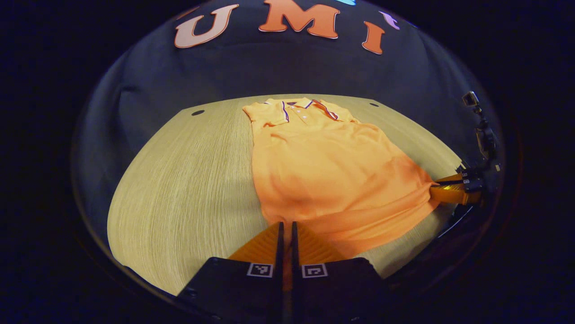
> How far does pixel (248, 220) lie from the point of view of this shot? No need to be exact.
About 16 centimeters.
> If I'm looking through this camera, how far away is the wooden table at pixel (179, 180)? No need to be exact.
About 20 centimeters.
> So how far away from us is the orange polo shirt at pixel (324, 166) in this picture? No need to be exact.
About 22 centimeters.
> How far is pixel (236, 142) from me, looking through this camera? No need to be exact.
About 29 centimeters.
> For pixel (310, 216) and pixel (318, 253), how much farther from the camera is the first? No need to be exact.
About 7 centimeters.
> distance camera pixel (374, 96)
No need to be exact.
About 71 centimeters.
